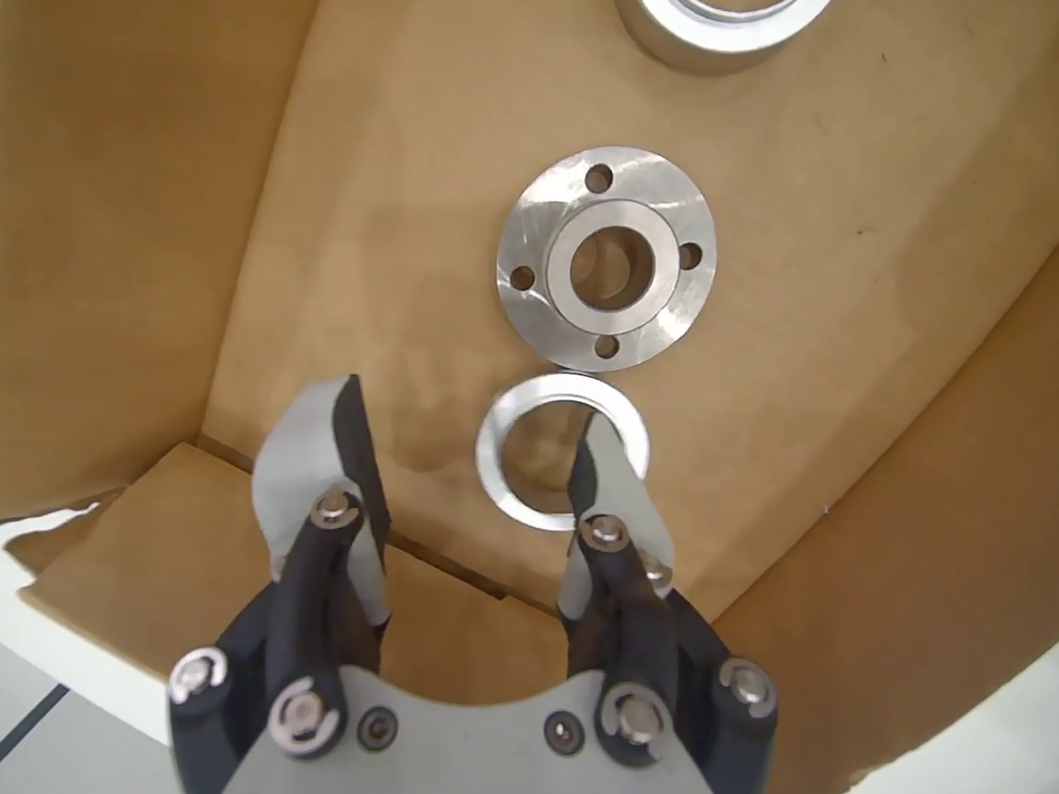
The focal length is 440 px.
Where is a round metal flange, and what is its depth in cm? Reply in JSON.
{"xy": [531, 264], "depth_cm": 11.5}
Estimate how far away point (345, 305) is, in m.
0.136
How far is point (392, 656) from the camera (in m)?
0.126
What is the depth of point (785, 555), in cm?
14.5
